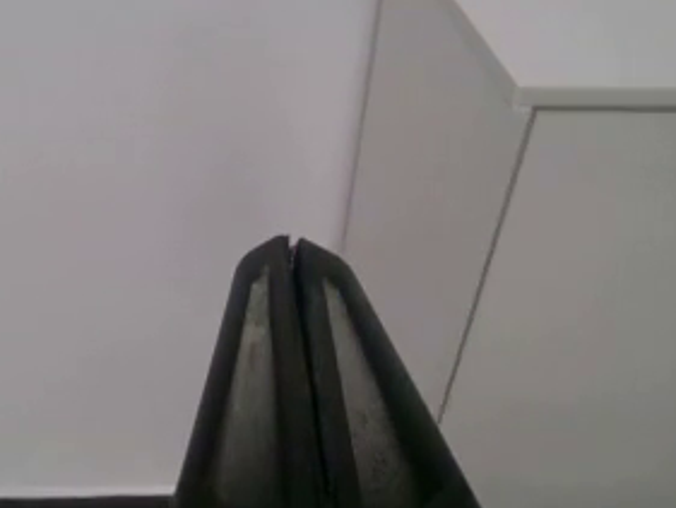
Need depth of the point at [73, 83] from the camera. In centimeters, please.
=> Estimated at 64.4 cm.
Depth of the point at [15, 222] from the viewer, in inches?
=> 28.1 in from the camera.
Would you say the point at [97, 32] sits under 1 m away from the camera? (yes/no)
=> yes
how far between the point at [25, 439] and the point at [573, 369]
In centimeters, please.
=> It's about 66.6 cm.
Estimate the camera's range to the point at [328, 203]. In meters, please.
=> Looks like 0.756 m.
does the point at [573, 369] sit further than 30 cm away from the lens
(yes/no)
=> yes
